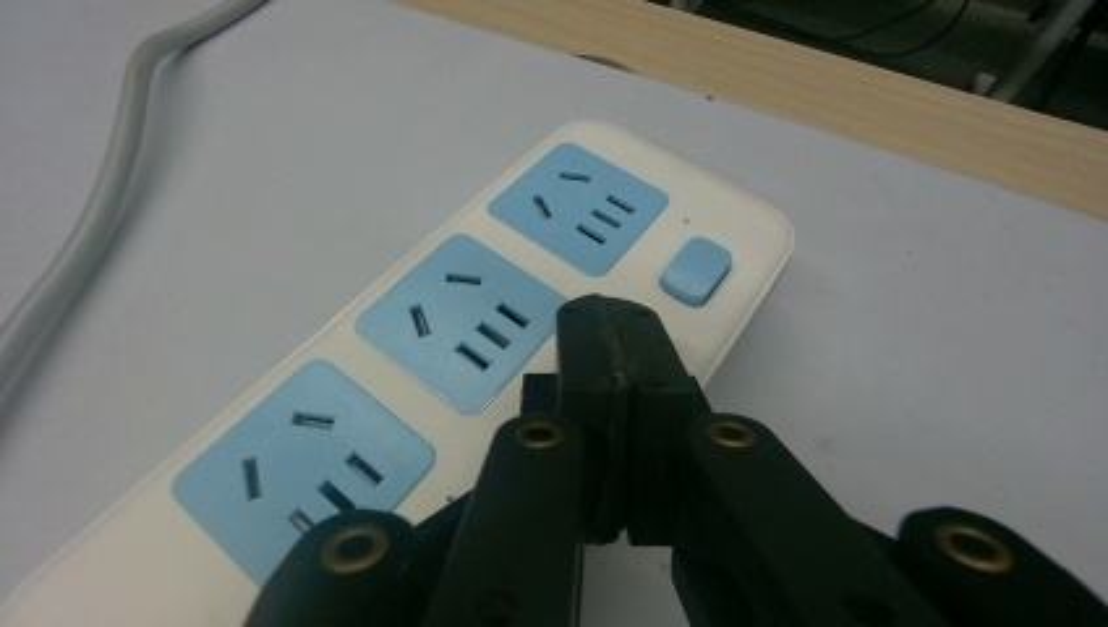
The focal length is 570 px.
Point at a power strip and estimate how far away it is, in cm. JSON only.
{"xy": [733, 220], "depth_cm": 13.9}
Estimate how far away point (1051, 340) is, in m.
0.160
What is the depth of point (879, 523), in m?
0.128
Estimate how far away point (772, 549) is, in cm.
5.4
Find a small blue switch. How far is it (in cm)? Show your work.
Pixel: (693, 273)
Opposite edges: (677, 257), (717, 287)
Size in the image = sqrt((717 - 677)^2 + (287 - 257)^2) = 50 px
Physical size: about 1.1 cm
Depth = focal length * physical size / size in the image = 570 * 1.1 / 50 = 12.5 cm
